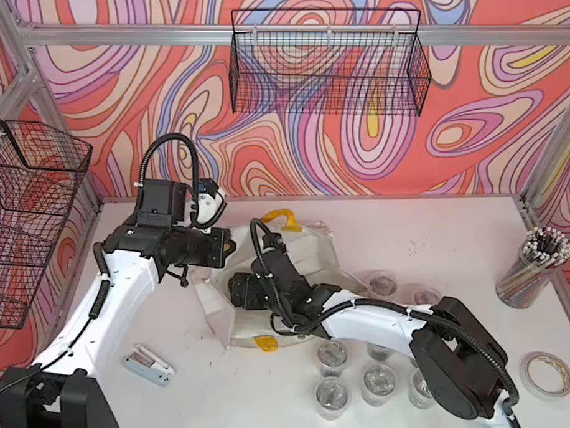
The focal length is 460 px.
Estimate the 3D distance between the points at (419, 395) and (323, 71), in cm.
69.1
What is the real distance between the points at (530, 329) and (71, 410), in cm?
92.6
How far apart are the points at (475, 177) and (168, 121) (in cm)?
80.7
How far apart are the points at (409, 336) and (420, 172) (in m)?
0.74
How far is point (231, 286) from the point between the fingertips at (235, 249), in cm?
7.1
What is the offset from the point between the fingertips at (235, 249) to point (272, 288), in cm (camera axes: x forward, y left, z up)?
-11.3, -7.4, -6.1
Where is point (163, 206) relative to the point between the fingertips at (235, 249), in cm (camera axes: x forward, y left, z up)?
-19.9, 7.6, 6.4
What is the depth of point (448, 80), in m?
1.01
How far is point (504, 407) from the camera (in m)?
0.58
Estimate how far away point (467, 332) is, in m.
0.57
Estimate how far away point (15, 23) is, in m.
0.86
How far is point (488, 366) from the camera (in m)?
0.48
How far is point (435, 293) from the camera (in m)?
0.97
